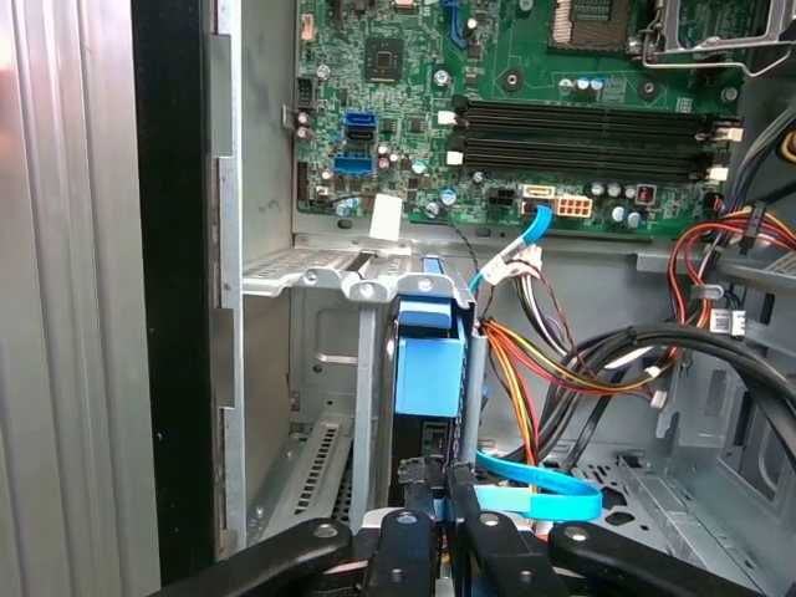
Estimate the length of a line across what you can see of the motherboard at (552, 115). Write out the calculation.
Physical size ≈ 23.9 cm
Opposite edges: (296, 109), (739, 120)
Apparent size = sqrt((739 - 296)^2 + (120 - 109)^2) = 443 px
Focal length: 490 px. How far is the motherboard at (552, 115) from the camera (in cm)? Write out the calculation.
Distance from the camera = focal length * physical size / apparent size = 490 * 23.9 / 443 = 26.4 cm
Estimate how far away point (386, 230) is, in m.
0.253
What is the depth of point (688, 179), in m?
0.275
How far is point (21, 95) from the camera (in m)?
0.306
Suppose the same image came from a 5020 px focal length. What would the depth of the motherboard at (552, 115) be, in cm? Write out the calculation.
Distance from the camera = focal length * physical size / apparent size = 5020 * 23.9 / 443 = 270.8 cm
